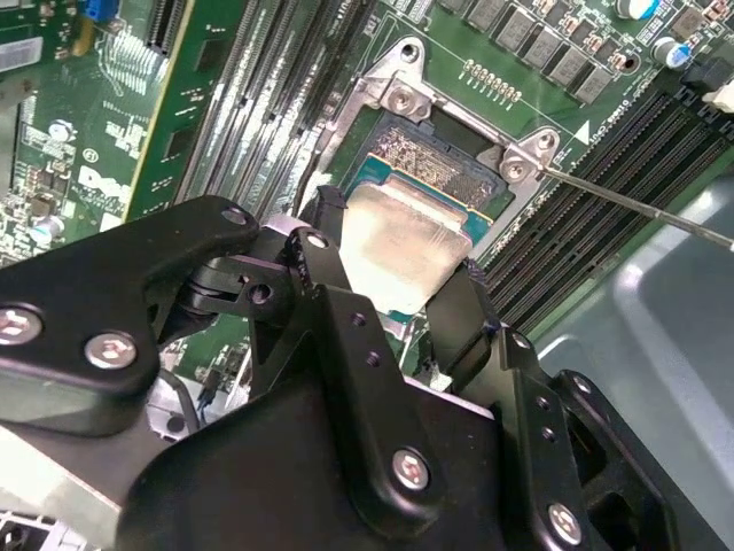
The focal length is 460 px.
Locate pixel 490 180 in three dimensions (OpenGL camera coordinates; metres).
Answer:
(0.045, 0.033, -0.162)

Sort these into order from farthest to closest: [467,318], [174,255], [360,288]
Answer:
[360,288], [467,318], [174,255]

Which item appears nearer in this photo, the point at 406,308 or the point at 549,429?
the point at 549,429

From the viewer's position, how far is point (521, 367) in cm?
10.8

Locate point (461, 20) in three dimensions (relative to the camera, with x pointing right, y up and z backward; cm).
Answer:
(2.9, 7.6, -13.6)

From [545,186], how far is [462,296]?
0.059m

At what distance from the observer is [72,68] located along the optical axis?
14.8 centimetres

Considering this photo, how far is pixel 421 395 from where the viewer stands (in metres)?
0.087

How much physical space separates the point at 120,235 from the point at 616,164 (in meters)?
0.157

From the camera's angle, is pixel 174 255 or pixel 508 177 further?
pixel 508 177

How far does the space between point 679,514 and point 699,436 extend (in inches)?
2.65

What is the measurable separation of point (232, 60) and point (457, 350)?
0.113 meters

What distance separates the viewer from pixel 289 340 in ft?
0.315

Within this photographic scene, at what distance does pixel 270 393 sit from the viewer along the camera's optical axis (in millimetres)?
74

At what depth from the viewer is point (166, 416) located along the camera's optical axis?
277mm

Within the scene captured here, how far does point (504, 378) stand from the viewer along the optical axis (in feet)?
0.335

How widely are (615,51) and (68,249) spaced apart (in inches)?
6.15

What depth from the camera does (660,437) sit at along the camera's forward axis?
145 mm

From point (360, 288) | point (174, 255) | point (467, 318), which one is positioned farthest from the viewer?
point (360, 288)

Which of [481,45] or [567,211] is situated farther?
[567,211]

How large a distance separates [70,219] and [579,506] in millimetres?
198

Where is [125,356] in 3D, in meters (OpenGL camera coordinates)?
(-0.032, -0.011, -0.060)

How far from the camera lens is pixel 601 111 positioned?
0.151 meters
